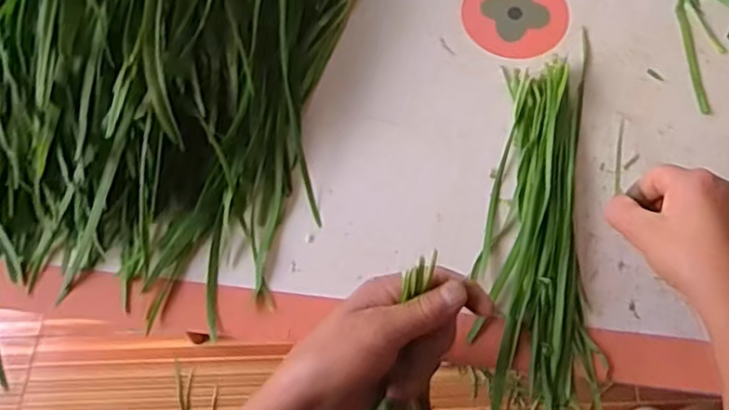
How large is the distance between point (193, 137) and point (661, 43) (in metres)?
0.395

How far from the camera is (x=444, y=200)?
492 millimetres

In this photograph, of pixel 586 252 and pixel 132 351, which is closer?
pixel 586 252

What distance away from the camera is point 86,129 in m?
0.481

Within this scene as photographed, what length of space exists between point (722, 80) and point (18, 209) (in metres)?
0.555

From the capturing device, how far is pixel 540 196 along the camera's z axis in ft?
1.546

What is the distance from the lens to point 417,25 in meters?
0.562

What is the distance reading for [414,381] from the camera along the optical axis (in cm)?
40.1

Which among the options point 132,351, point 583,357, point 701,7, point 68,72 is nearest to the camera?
point 583,357

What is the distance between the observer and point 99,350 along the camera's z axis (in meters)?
1.208

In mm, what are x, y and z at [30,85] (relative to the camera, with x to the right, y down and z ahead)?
(-229, -85, 485)

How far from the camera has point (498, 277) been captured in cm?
45.6

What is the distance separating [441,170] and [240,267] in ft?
0.539

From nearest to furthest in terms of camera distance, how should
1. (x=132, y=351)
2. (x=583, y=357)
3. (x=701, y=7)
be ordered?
1. (x=583, y=357)
2. (x=701, y=7)
3. (x=132, y=351)

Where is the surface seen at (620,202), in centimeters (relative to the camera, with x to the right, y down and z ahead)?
(17.0, -0.1, 41.2)

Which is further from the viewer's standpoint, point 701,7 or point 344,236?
point 701,7

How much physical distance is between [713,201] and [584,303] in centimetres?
12.0

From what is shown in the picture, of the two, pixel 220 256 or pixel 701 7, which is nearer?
pixel 220 256

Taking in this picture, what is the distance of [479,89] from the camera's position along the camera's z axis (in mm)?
526

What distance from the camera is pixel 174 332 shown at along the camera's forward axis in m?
1.177

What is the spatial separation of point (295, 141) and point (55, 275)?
191 millimetres

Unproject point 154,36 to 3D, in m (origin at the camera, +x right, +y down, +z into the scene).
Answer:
(-0.146, -0.120, 0.480)

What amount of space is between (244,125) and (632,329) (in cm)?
31.8
